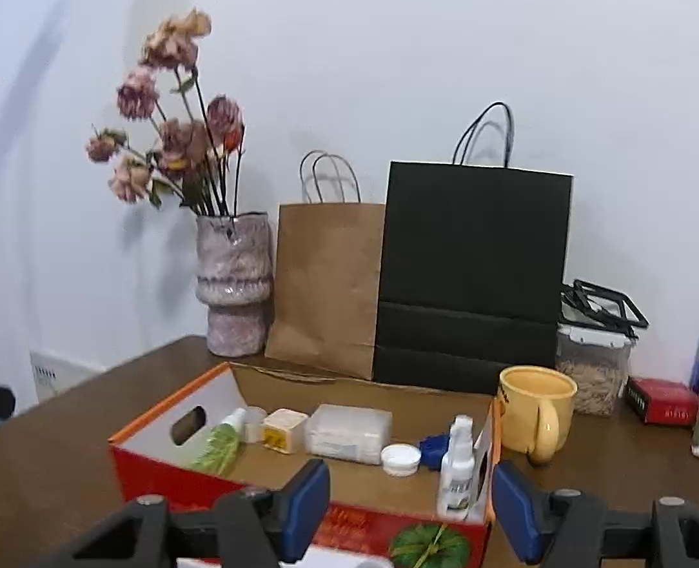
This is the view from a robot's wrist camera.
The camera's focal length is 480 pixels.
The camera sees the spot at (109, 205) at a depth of 104.3cm.
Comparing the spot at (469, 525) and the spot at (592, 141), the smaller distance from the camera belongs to the spot at (469, 525).
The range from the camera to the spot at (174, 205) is 96.2cm.
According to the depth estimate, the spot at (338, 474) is 46.4cm from the camera.
